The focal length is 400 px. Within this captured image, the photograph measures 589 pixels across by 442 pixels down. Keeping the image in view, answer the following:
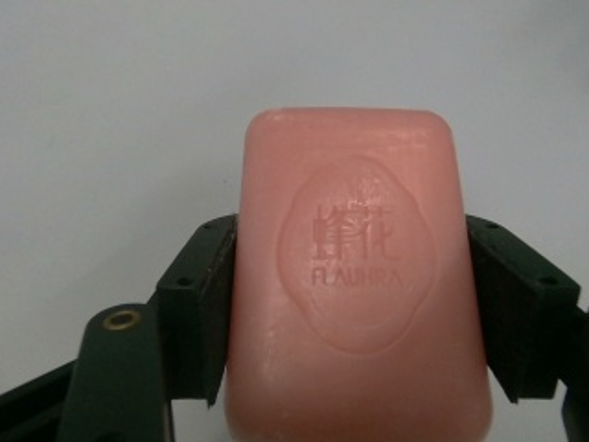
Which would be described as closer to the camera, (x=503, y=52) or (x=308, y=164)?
(x=308, y=164)

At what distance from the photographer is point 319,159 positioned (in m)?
0.079

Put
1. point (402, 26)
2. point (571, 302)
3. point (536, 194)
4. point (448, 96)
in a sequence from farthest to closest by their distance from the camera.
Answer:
point (402, 26), point (448, 96), point (536, 194), point (571, 302)

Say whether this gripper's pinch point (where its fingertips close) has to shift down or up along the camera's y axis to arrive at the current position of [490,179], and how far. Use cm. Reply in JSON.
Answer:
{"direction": "up", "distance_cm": 2.6}

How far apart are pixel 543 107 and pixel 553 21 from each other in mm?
66

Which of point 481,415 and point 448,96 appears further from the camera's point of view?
point 448,96

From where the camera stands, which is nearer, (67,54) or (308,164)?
(308,164)

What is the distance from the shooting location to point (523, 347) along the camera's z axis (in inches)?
2.65

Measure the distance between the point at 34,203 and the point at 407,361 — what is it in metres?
0.164

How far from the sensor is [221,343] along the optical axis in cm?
7.6

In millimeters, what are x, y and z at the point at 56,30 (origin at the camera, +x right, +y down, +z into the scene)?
(-124, -99, 209)

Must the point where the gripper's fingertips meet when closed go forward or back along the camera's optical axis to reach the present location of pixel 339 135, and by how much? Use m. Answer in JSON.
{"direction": "back", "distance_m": 0.033}

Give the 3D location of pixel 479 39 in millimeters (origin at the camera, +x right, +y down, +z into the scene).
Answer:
(99, -97, 210)

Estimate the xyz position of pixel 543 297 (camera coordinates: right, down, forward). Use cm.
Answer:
(4.0, 1.2, 6.3)

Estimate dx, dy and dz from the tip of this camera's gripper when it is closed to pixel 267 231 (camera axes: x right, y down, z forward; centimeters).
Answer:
(-1.7, -0.6, -3.7)

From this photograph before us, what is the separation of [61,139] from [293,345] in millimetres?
163

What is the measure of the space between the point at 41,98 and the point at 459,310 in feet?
0.670

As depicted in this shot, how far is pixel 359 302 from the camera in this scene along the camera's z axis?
0.231 feet

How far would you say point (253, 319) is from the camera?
72 mm

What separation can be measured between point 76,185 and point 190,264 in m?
0.125

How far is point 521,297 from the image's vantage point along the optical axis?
6.7cm

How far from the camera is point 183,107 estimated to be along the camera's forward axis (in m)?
0.189

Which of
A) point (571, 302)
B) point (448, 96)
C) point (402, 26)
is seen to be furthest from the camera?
point (402, 26)

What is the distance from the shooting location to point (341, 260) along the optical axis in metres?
0.073

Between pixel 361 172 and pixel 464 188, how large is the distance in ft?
0.367

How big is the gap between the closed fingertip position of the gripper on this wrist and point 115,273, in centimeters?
9.2

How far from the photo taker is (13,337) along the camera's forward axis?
144 millimetres
